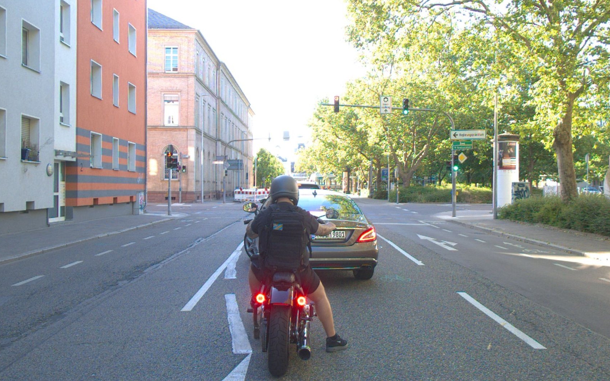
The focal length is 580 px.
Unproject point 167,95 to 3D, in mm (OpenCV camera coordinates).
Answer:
(-11393, -7512, 48303)

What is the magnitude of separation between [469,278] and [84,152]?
56.4 feet

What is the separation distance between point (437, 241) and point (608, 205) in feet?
16.9

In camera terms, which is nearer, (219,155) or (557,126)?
(557,126)

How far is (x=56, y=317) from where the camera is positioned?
7107 mm

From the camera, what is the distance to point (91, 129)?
76.3 feet

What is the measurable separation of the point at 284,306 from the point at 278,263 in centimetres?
48

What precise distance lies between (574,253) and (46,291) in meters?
12.0

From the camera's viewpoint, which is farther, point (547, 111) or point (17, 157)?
point (547, 111)

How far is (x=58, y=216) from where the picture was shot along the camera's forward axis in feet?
69.9

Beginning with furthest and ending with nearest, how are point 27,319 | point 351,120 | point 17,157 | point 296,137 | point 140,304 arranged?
1. point 351,120
2. point 296,137
3. point 17,157
4. point 140,304
5. point 27,319

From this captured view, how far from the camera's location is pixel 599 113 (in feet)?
71.8

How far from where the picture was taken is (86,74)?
897 inches

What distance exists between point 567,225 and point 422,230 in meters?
4.87

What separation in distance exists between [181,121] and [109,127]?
908 inches

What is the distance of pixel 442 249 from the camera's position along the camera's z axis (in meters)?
14.4

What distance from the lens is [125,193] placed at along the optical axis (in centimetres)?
2771

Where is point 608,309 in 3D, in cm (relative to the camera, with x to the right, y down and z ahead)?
(391, 147, 749)

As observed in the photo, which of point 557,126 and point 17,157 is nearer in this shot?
point 17,157

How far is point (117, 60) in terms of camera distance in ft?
87.2

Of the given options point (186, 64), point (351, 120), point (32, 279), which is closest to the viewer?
point (32, 279)

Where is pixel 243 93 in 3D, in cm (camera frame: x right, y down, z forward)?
(-835, -1265, 7974)

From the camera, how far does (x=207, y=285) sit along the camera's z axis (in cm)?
918
